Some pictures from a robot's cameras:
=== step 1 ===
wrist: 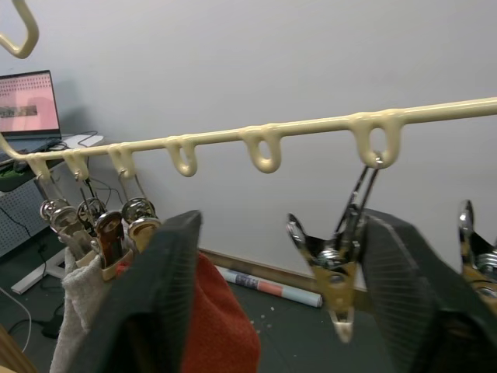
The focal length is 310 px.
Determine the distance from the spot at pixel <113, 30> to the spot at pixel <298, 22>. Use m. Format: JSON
{"estimate_m": 0.541}
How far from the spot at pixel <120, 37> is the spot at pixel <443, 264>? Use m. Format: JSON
{"estimate_m": 1.003}
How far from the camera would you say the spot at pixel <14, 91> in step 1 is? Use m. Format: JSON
{"estimate_m": 1.031}
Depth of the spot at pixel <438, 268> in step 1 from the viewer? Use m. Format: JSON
{"estimate_m": 0.068}
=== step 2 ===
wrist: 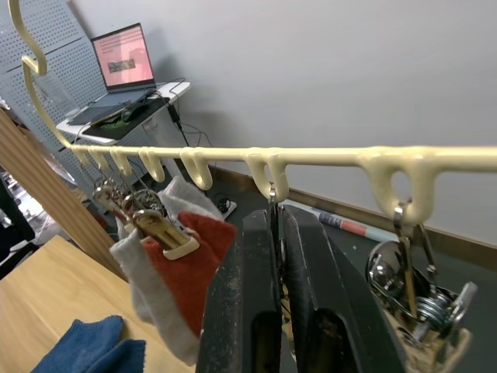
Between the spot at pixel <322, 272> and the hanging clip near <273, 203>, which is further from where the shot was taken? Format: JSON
{"estimate": "hanging clip near <273, 203>"}
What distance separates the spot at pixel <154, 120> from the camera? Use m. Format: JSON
{"estimate_m": 1.136}
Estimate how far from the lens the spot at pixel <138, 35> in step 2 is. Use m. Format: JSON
{"estimate_m": 1.103}
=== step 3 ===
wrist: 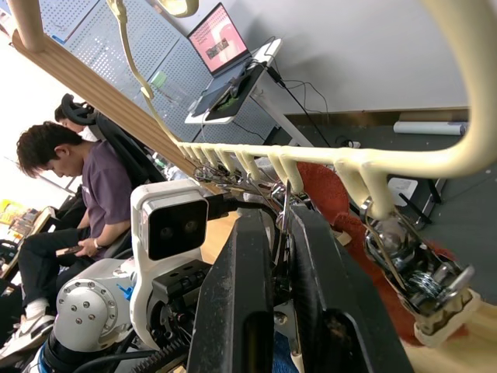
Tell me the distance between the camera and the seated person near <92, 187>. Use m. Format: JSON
{"estimate_m": 1.148}
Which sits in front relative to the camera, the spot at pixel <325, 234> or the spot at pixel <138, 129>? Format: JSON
{"estimate": "spot at pixel <325, 234>"}
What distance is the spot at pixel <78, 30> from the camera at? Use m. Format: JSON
{"estimate_m": 1.388}
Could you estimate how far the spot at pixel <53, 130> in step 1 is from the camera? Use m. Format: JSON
{"estimate_m": 1.001}
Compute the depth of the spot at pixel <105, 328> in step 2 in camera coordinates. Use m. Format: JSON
{"estimate_m": 0.362}
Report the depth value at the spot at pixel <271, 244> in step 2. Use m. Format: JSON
{"estimate_m": 0.074}
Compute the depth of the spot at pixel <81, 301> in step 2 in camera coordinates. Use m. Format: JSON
{"estimate_m": 0.424}
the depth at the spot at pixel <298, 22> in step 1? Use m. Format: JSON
{"estimate_m": 0.679}
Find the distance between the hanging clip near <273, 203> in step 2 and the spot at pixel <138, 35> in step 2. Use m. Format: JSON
{"estimate_m": 1.220}
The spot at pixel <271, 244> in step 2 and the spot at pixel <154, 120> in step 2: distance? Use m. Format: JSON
{"estimate_m": 1.148}
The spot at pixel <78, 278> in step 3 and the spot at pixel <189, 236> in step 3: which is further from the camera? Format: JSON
{"estimate": "spot at pixel <78, 278> in step 3"}
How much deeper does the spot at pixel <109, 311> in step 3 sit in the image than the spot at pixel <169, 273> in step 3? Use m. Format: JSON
{"estimate_m": 0.054}
